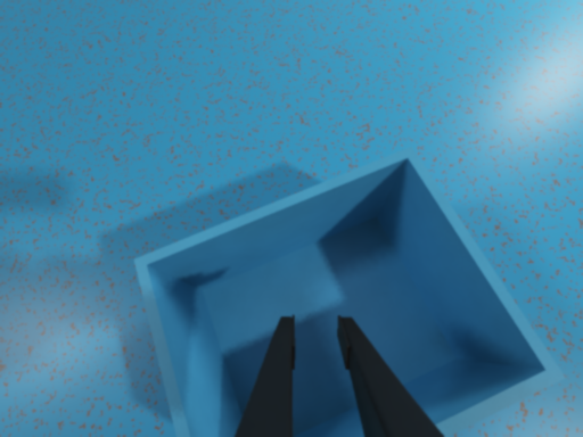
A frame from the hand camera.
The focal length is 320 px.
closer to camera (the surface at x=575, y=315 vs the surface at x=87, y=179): the surface at x=575, y=315
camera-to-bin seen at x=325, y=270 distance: 22 cm
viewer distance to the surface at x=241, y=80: 29 cm
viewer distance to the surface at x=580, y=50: 28 cm
